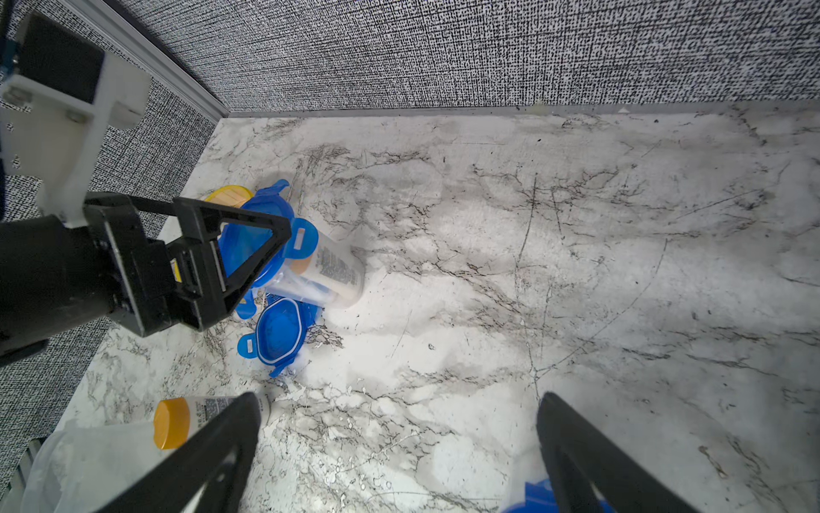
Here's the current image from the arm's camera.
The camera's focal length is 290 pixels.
fingers to the bottle at (x=183, y=414) forward along the approach axis: 11.7 centimeters
offset from gripper axis to the bottle at (x=183, y=414): 21.0 centimeters left and 16.9 centimeters down
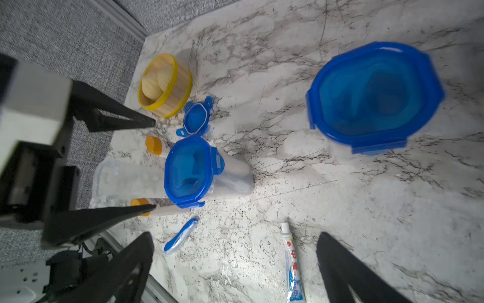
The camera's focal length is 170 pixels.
fingers to the small white toothpaste tube at (x=295, y=294) forward along the approach axis: 6.5 centimeters
offset from gripper axis to the small white toothpaste tube at (x=295, y=294): 8.2 centimeters right and 19.1 centimeters down
